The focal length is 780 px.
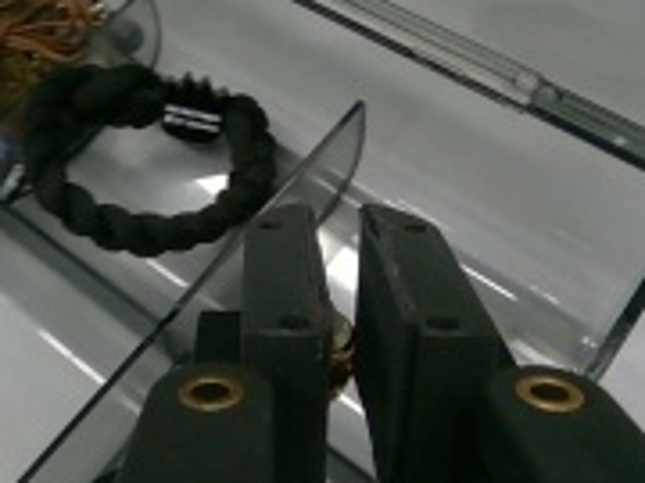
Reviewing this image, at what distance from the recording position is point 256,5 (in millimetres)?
202

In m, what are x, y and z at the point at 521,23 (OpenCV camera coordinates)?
(0.049, -0.054, 0.197)

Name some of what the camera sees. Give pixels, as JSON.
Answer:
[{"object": "black braided ring", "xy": [145, 162]}]

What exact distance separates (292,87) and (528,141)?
5.6 cm

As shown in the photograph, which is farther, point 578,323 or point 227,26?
point 227,26

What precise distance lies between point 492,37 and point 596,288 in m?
0.070

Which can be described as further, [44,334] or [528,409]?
[44,334]

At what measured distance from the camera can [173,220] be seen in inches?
5.69

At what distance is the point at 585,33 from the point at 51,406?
150mm

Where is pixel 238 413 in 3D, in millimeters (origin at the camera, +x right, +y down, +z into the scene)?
(-8, 15, 69)

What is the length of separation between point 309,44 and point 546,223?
7.3cm

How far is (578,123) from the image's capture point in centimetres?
12.7

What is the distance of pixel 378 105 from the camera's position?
0.607 feet

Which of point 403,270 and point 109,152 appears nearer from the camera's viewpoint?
point 403,270

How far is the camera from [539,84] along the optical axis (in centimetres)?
12.9

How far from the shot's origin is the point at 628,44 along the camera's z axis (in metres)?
0.192

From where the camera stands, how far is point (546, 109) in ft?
0.420

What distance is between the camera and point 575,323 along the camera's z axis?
15.6 cm
